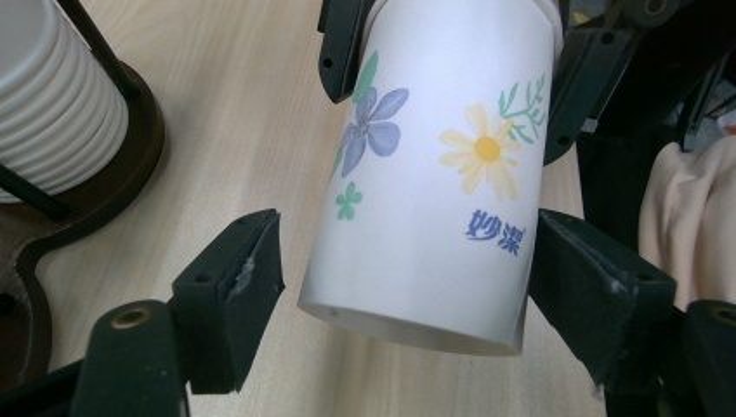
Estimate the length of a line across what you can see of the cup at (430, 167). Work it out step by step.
True span: about 4.7 cm
Edge pixels: (337, 155), (540, 181)
Apparent span = sqrt((540 - 337)^2 + (181 - 155)^2) = 205 px
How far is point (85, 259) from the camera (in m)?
0.15
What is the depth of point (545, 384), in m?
0.15
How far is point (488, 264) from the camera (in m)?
0.08
